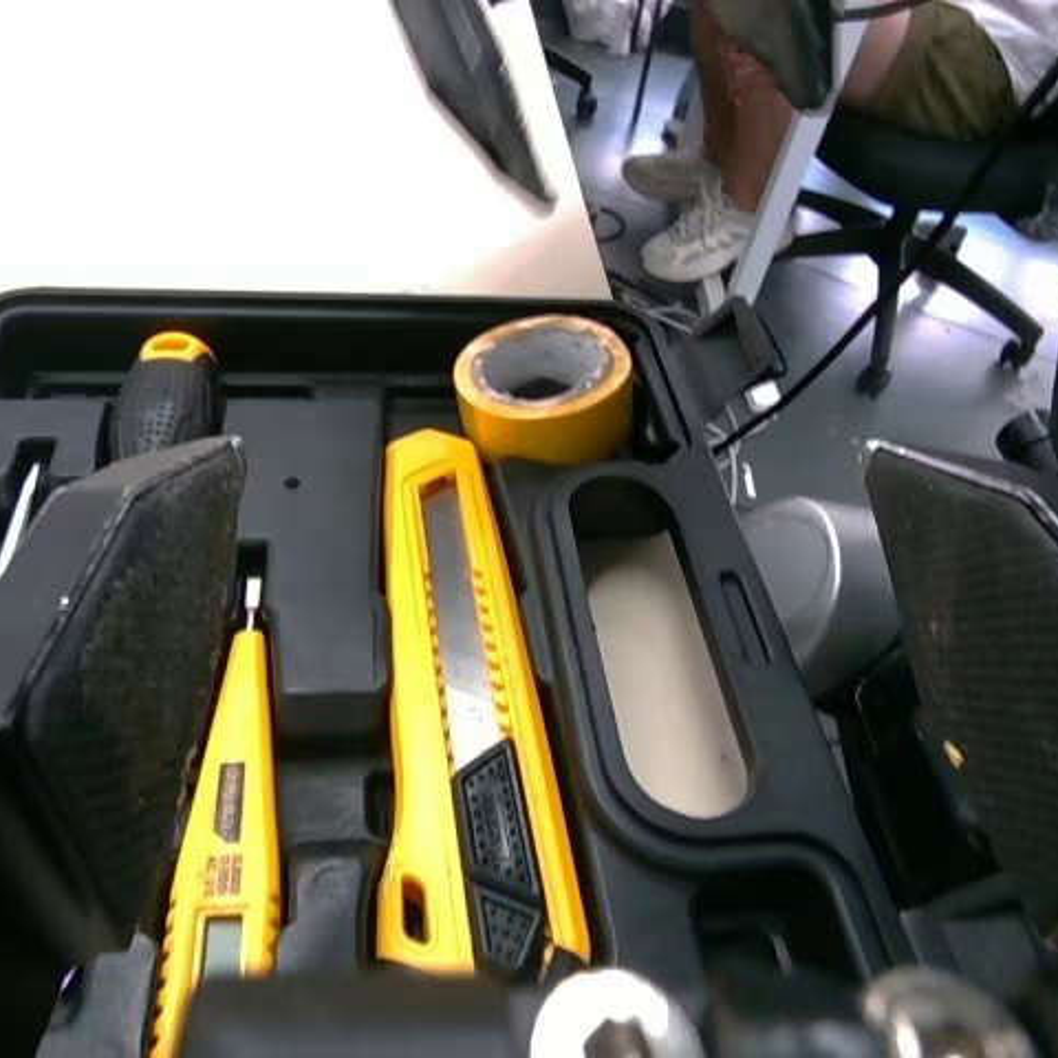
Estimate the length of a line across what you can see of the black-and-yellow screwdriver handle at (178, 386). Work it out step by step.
Physical span ≈ 2.5 cm
Endpoints: (117, 402), (216, 377)
Span in the image = √((216 - 117)² + (402 - 377)²) = 102 px
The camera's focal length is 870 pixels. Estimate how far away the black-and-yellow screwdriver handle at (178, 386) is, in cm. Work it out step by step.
Distance = focal length × physical span / span in the image = 870 × 2.5 / 102 = 21.3 cm
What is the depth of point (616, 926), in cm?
14.9
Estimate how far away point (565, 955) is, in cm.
14.4
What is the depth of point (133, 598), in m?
0.068
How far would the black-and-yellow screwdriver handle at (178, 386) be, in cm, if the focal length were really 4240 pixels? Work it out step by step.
Distance = focal length × physical span / span in the image = 4240 × 2.5 / 102 = 103.9 cm
